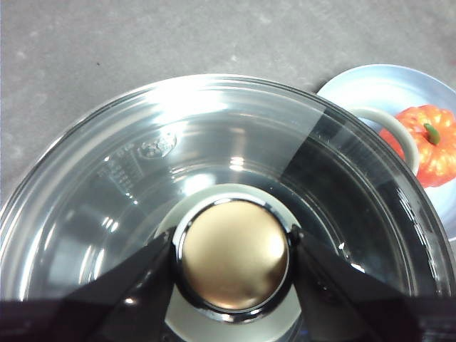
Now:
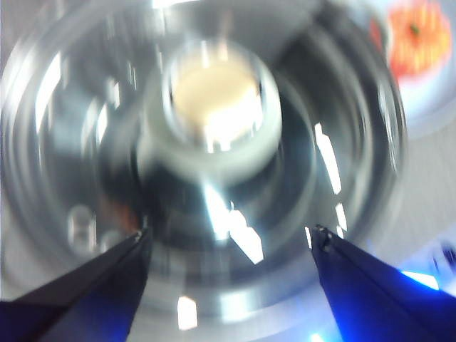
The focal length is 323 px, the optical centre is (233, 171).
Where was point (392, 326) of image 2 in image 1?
on the gripper
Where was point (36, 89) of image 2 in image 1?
[29, 241]
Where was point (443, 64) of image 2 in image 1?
out of view
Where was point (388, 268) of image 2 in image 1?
on the gripper
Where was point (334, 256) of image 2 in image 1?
on the gripper
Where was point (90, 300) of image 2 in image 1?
on the gripper
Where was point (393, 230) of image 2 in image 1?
out of view
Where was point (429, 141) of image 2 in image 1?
out of view
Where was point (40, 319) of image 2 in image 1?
on the gripper
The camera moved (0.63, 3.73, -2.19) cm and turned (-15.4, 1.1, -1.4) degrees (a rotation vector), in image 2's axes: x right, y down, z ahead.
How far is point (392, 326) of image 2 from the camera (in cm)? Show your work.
Match in image 1: it moves with the camera, so can't triangulate
Depth ≈ 5.2 cm
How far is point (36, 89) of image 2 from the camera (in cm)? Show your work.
Match in image 1: (29, 241)
Lens distortion: small
With the camera's turn undone = (29, 241) rotated by (15.4, -1.1, 1.4) degrees = (24, 148)
Parallax in y = 148 - 89 = 59 px
Pixels from centre = 148 - 171 = -23 px
Depth = (focal length × move down - pixels from centre × move ahead) / parallax = (323 × 3.73 - (-23) × (-2.19)) / 59 = (1204.79 - 50.37) / 59 = 1154.42 / 59 = 19.6 cm
